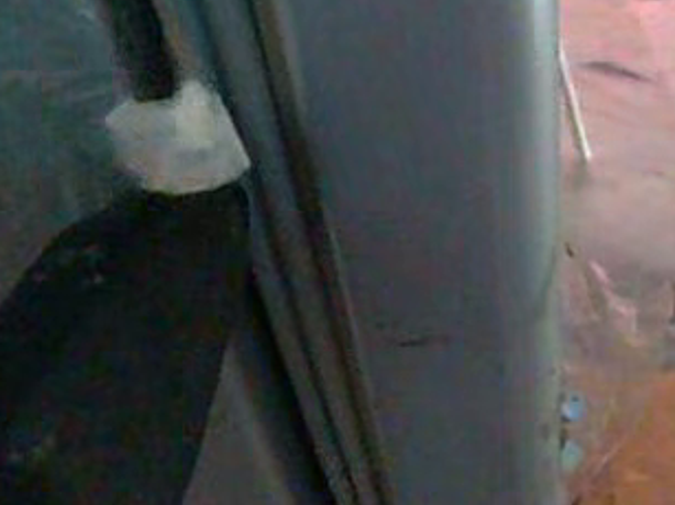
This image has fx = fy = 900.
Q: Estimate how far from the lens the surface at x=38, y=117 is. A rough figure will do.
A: 0.09 meters
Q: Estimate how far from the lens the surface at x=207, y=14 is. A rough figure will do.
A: 0.09 meters
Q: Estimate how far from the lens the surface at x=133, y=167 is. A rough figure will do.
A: 0.09 meters
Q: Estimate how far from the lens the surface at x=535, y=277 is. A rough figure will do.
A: 0.12 meters
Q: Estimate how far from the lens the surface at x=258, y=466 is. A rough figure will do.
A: 0.14 meters
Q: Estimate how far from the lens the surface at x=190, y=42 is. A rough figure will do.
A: 0.09 meters
